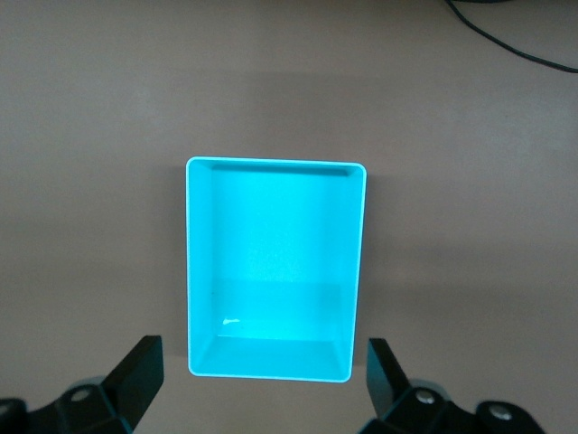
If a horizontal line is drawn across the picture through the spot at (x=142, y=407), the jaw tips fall above it.
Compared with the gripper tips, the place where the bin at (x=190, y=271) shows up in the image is higher.
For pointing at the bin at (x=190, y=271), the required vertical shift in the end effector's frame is down.
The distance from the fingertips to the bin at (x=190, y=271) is 0.330m.
